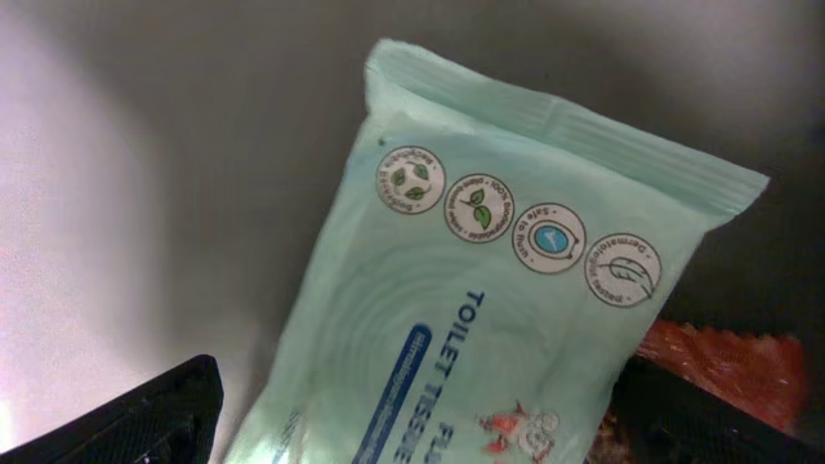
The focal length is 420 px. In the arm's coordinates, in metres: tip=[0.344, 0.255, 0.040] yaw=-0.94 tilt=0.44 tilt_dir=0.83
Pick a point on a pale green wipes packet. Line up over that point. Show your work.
Pale green wipes packet: at (522, 214)
Where the gripper would land: (410, 380)
Gap right in the picture ≈ 0.023 m
Gap up in the picture ≈ 0.039 m
Picture right, in the arm's axes = (cos(yaw), sin(yaw)) = (cos(-0.94), sin(-0.94)) = (0.590, -0.808)
Picture up, in the arm's axes = (-sin(yaw), cos(yaw)) = (0.808, 0.590)
Move = gap right × picture right + gap up × picture up = 0.023 × (0.590, -0.808) + 0.039 × (0.808, 0.590) = (0.045, 0.004) m
New position = tip + move = (0.344, 0.255) + (0.045, 0.004) = (0.389, 0.259) m
Distance to move = √(0.045² + 0.004²) = 0.045 m
Already lined up (within 0.02 m)? 0.045 ≥ 0.02, so no
